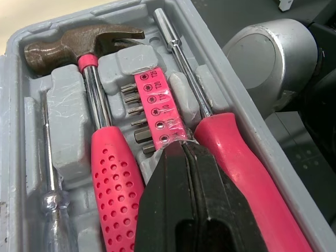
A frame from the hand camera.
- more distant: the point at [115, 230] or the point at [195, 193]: point at [115, 230]
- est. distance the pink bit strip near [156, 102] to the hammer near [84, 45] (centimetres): 6.1
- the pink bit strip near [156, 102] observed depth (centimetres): 11.5
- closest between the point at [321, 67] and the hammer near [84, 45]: hammer near [84, 45]
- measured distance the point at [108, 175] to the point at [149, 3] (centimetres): 11.5
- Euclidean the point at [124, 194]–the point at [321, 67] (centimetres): 21.9
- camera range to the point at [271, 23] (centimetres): 22.9
